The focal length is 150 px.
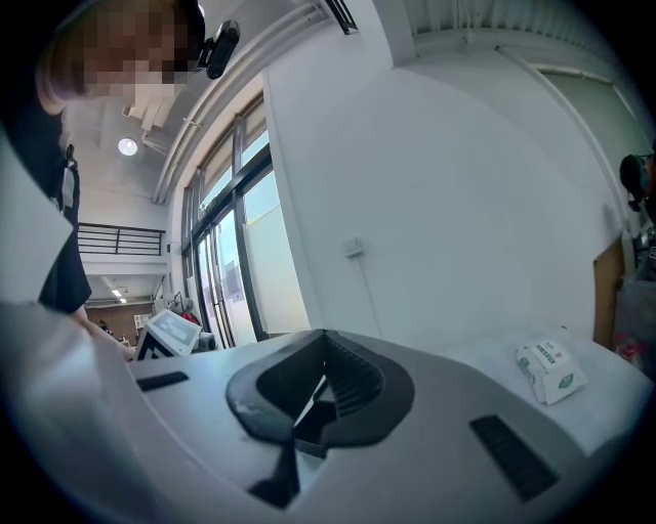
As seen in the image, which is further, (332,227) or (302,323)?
(302,323)

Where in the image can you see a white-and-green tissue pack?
(549, 369)

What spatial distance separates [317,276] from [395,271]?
1.364ft

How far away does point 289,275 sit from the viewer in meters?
1.356

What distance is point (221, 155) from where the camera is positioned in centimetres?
233.1

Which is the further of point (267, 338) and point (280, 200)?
point (267, 338)

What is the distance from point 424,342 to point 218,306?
7.998ft

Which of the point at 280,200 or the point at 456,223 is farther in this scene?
the point at 280,200

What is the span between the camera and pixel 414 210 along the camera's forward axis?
649mm

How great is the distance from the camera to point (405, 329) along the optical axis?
2.119 ft

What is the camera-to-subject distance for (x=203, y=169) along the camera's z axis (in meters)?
2.805

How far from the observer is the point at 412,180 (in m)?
0.651

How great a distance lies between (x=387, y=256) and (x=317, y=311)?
485 millimetres

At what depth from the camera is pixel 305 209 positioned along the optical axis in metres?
0.915

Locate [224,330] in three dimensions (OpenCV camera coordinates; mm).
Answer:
(-1456, 1029, 1844)

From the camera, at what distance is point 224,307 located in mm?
1882

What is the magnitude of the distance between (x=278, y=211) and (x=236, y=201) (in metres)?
0.763

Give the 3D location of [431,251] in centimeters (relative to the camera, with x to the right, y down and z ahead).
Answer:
(45.8, -2.8, 61.5)
